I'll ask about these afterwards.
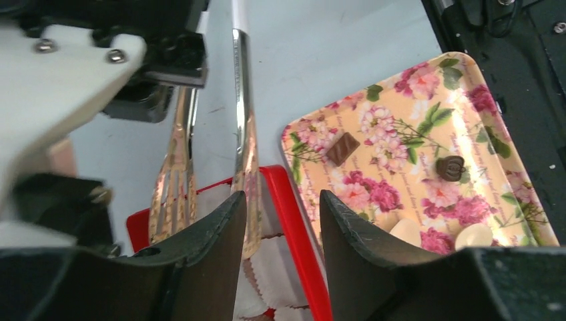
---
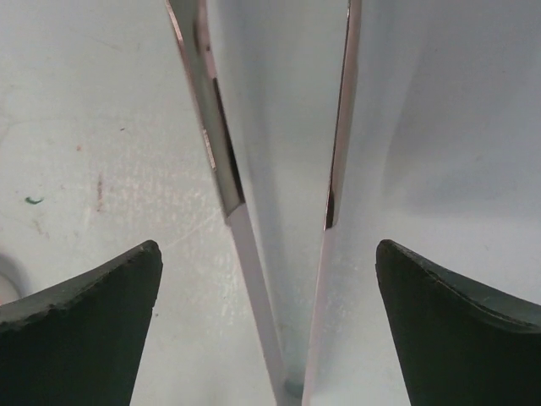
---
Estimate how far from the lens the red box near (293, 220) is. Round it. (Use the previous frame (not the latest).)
0.31m

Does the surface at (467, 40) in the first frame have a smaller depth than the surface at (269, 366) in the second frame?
no

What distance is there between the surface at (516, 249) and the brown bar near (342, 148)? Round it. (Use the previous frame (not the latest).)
0.28m

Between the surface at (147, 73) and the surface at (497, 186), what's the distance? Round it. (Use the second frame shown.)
0.16m

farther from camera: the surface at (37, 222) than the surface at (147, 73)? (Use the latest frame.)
yes

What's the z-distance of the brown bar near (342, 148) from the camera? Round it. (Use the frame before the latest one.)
0.31m

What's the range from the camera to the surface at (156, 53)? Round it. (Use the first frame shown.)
0.09m

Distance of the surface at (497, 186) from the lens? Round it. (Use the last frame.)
0.15m

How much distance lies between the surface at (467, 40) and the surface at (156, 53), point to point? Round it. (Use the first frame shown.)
0.31m

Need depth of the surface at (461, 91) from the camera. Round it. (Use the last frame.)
0.14m

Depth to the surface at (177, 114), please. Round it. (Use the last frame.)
0.17m

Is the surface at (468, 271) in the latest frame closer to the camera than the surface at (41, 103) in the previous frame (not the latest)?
no

